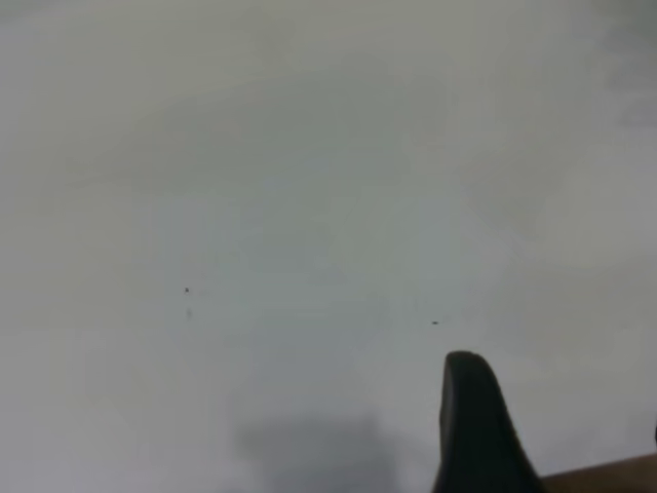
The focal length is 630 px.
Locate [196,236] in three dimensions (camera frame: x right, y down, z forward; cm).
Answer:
(-12.1, -1.5, 55.0)

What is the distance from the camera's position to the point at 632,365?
0.516 meters

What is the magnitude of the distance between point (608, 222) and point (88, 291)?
0.448 m

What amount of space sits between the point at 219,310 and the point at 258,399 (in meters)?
0.081

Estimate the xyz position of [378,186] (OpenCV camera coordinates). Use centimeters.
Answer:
(3.8, -6.0, 55.5)

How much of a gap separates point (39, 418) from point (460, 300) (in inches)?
14.14

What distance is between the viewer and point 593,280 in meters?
0.532

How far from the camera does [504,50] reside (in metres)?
0.581

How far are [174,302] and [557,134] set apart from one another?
36.7 cm

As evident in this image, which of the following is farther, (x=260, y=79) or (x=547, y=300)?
(x=260, y=79)

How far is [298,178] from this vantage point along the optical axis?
0.559m

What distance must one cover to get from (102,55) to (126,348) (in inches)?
10.80

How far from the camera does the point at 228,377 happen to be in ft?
1.709

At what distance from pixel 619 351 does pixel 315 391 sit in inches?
9.86

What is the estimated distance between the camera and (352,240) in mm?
545

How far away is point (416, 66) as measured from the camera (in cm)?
58.0

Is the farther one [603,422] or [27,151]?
[27,151]

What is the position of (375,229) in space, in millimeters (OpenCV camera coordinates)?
(35, -21, 546)

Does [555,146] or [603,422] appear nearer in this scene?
[603,422]

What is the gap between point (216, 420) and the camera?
513 millimetres

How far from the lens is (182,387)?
1.706 feet
